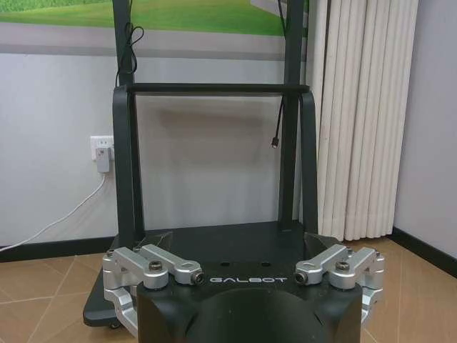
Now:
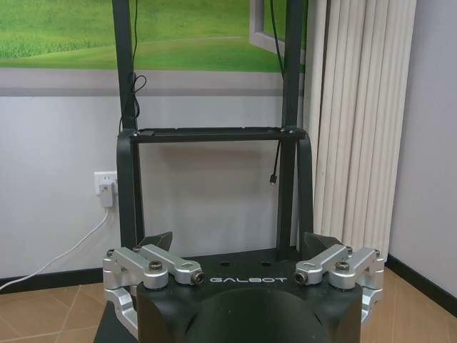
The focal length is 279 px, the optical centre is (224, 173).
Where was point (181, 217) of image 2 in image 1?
[180, 186]
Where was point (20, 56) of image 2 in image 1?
[12, 9]
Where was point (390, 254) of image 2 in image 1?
[395, 227]
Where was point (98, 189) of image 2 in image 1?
[94, 153]
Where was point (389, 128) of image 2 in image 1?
[394, 93]
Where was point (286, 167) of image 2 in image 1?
[289, 131]
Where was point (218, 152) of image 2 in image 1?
[218, 118]
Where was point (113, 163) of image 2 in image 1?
[110, 127]
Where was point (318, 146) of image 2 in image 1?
[322, 110]
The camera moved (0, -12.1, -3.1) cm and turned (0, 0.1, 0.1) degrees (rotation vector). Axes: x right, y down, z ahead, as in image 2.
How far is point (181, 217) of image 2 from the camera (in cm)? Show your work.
Match in image 1: (180, 186)
Lens distortion: small
With the camera's turn undone = (180, 186) rotated by (0, -0.1, -0.1) degrees = (180, 186)
Parallax in y = 186 - 217 = -31 px
Pixels from centre = 186 - 173 = 13 px
Depth = (focal length * move down - pixels from centre * move ahead) / parallax = (279 * (-12.1) - 13 * (-3.1)) / (-31) = (-3375.9 - (-40.3)) / (-31) = -3335.6 / (-31) = 107.6 cm
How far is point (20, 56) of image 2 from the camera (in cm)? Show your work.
Match in image 1: (12, 9)
Lens distortion: small
With the camera's turn undone = (12, 9) rotated by (0, -0.1, -0.1) degrees = (11, 9)
Parallax in y = 9 - 56 = -47 px
Pixels from centre = 9 - 173 = -164 px
Depth = (focal length * move down - pixels from centre * move ahead) / parallax = (279 * (-12.1) - (-164) * (-3.1)) / (-47) = (-3375.9 - 508.4) / (-47) = -3884.3 / (-47) = 82.6 cm
